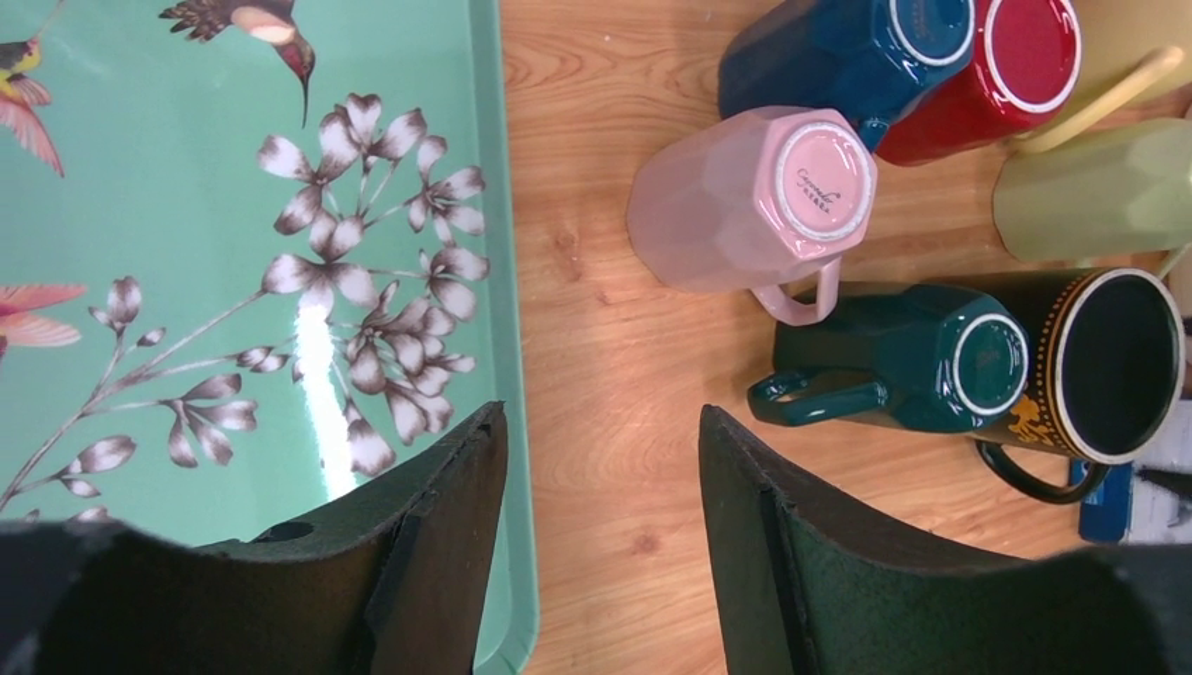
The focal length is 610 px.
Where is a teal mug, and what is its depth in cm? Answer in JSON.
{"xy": [912, 362], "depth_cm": 27.9}
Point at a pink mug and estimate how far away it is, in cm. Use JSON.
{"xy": [751, 200], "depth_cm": 23.7}
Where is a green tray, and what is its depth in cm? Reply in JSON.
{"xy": [259, 303], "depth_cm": 27.1}
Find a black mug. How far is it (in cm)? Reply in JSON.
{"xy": [1098, 315], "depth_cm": 30.4}
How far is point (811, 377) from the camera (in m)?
0.328
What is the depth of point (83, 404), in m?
0.251
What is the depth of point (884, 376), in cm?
29.0
